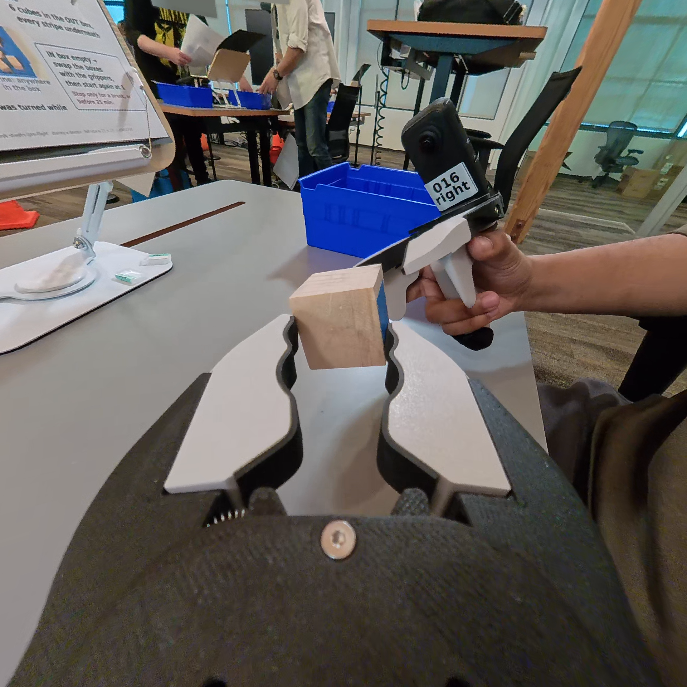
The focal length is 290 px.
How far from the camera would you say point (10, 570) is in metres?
0.15

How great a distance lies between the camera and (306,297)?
12.5 centimetres

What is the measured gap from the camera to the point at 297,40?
1.89 metres

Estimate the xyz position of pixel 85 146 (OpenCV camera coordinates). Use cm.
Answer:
(-24.5, -18.7, 27.4)

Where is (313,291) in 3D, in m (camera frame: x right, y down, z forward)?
(-0.013, -0.023, 0.128)

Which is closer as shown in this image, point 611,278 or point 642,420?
point 642,420

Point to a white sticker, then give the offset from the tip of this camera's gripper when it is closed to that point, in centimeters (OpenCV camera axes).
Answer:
(451, 188), offset (10.0, -13.2, 11.6)

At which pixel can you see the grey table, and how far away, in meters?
[149,390], 0.247 meters

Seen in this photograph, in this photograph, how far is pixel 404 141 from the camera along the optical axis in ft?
0.81

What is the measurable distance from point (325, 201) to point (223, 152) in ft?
18.58

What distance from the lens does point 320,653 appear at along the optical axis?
0.04m

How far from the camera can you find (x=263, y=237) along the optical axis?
1.706ft

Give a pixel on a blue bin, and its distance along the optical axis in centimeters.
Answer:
[356, 219], 44.0 centimeters

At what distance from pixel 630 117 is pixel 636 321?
4.58 meters

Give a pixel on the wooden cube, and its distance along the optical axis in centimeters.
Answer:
[338,320], 12.7 centimeters

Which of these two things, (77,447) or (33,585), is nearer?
(33,585)

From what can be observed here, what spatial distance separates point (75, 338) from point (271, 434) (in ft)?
1.08

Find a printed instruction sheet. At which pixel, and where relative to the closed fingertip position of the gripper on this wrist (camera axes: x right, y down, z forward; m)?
[74, 67], offset (-0.250, -0.250, 0.124)

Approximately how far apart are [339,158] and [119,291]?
11.815 ft

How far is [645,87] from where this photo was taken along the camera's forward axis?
395.3cm

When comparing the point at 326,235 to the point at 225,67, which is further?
the point at 225,67

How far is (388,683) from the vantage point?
3.6 centimetres
